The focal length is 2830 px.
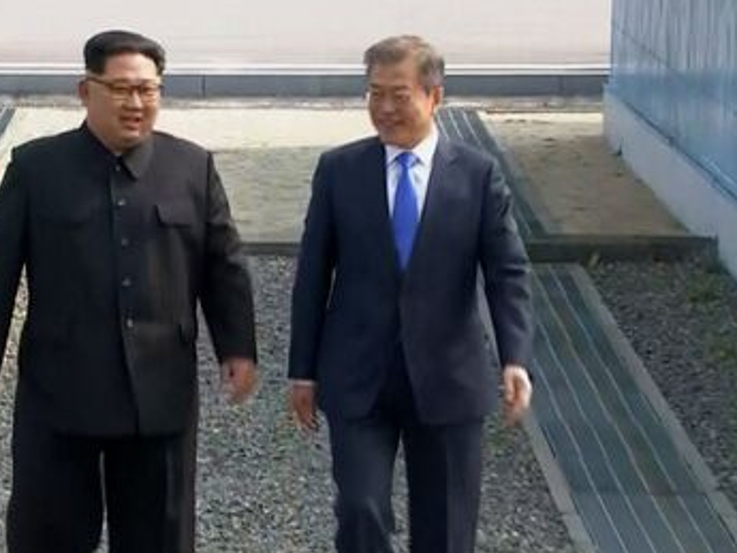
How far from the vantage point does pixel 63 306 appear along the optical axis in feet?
22.6

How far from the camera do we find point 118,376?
22.4ft

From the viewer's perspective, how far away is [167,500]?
22.9 ft

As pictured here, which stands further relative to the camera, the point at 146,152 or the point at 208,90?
the point at 208,90

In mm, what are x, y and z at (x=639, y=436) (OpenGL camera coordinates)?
(1016, -600, -10660)

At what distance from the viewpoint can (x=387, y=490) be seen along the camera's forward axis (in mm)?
7073

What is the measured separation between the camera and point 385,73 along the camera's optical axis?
690cm

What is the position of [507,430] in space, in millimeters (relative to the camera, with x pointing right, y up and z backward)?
(521, -578, -10666)

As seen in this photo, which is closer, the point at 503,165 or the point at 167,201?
the point at 167,201

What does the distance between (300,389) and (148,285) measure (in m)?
0.53

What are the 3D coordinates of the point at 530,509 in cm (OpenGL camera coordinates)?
(55, -79, -967)

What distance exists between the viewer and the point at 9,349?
11626mm

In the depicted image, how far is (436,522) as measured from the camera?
7.15 metres

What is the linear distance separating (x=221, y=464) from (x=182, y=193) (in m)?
3.27

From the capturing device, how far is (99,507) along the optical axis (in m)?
7.02

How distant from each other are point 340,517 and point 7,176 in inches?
46.9

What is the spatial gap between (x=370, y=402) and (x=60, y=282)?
32.5 inches

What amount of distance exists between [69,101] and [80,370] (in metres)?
12.1

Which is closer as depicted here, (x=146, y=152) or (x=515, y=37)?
(x=146, y=152)

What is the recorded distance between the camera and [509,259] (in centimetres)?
714

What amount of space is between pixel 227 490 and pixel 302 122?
850 cm

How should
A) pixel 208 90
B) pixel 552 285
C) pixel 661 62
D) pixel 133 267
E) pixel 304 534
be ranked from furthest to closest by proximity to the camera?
pixel 208 90
pixel 661 62
pixel 552 285
pixel 304 534
pixel 133 267

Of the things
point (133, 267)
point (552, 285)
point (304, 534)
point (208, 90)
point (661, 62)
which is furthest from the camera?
point (208, 90)
